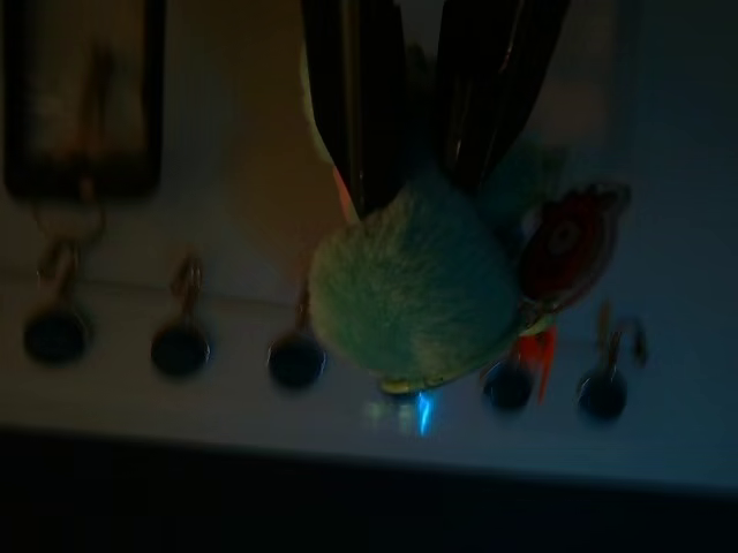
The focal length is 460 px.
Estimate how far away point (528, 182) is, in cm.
10.1
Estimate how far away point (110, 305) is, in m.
0.19
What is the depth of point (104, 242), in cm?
18.6
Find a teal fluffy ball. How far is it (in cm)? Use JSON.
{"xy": [416, 294], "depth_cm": 8.5}
